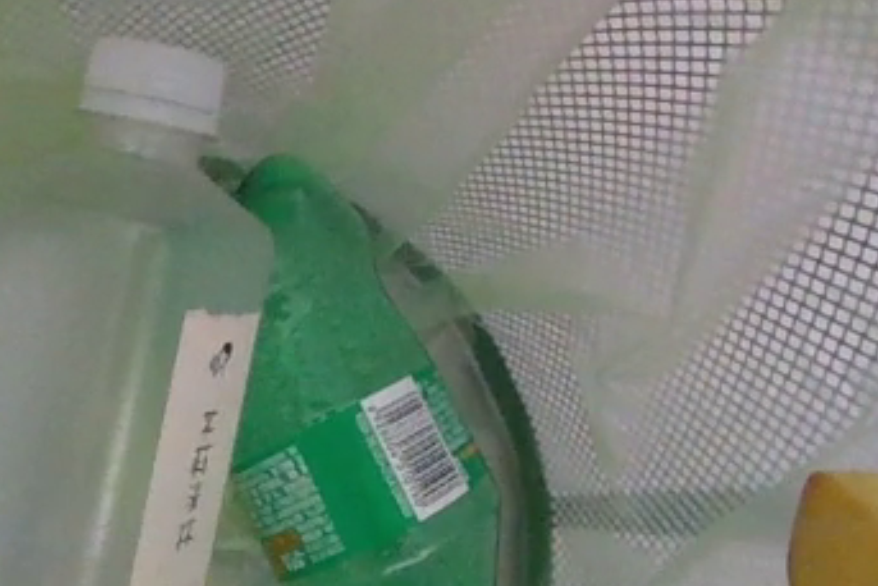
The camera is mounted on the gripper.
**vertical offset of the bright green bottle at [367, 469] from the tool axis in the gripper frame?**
Move 11.1 cm down.

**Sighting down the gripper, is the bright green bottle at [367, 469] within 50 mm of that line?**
no

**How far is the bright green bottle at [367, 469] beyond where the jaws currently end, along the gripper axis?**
Roughly 12.4 cm ahead of the tips.

